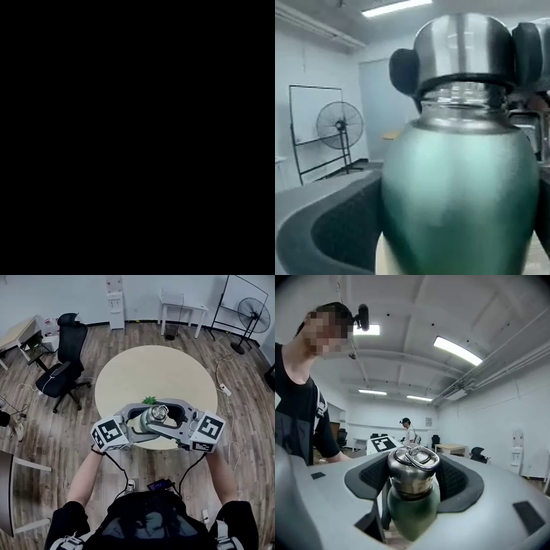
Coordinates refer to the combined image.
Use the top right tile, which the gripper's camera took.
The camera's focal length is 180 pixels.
Please report the distance between the lens and the spot at (x=311, y=113). approx. 2.94 m
From where this photo was taken, how far away is the spot at (x=331, y=78)? approx. 3.61 m
i need the depth for the spot at (x=404, y=14) approx. 3.51 m
Is the spot at (x=346, y=146) or the spot at (x=306, y=136) the nearer one? the spot at (x=306, y=136)
From the camera, how far is the spot at (x=353, y=113)? approx. 3.33 m
